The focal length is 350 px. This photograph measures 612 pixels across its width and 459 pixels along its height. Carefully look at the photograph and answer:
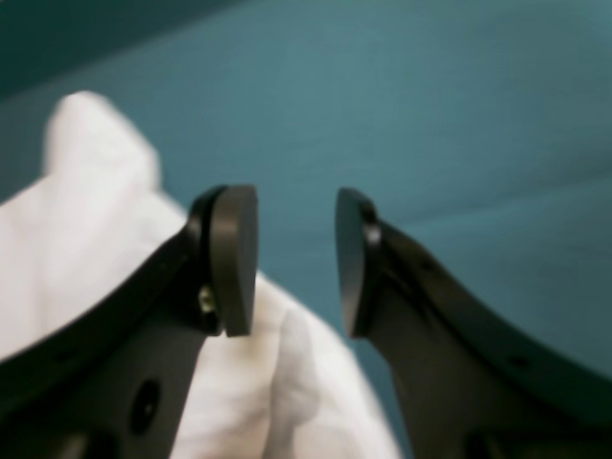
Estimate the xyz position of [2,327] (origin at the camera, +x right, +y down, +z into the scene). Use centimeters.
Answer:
(-18.2, 5.9, 20.2)

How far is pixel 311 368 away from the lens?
0.566 feet

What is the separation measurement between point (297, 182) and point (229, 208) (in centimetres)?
11.0

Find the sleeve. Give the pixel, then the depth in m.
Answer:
(44,256), 0.203 m

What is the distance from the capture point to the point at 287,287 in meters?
0.184

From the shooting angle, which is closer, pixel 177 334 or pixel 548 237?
pixel 177 334

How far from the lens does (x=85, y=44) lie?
233mm

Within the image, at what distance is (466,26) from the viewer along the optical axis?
0.193 metres

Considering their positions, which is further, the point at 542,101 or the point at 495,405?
the point at 542,101

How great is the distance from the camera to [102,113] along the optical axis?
0.211m

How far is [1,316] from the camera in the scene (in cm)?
20.3

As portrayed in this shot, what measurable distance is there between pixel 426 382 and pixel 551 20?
209 millimetres

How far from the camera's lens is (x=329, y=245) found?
0.607 ft

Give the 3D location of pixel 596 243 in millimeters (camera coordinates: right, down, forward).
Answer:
(135, 7, 167)

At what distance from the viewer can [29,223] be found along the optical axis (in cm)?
21.3

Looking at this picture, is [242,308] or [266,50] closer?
[242,308]

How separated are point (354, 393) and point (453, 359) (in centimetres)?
12.1

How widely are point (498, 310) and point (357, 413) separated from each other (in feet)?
0.271
